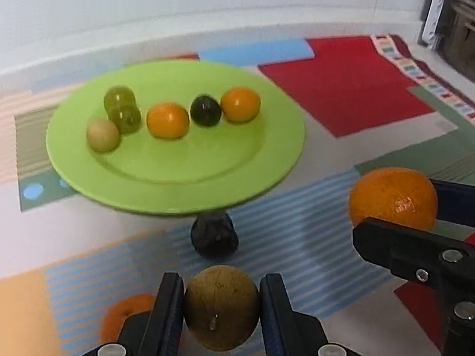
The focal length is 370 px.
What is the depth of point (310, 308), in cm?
20.9
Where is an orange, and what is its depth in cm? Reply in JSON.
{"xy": [398, 196], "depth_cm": 14.6}
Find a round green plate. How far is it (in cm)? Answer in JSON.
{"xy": [220, 165], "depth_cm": 29.0}
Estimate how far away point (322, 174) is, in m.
0.30
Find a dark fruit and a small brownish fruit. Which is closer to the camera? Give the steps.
Dark fruit: pixel (213, 234), depth ≈ 21.9 cm
Small brownish fruit: pixel (220, 296), depth ≈ 10.9 cm
Depths: 10.9 < 21.9
Closer to the camera: small brownish fruit
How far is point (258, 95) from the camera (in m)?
0.33
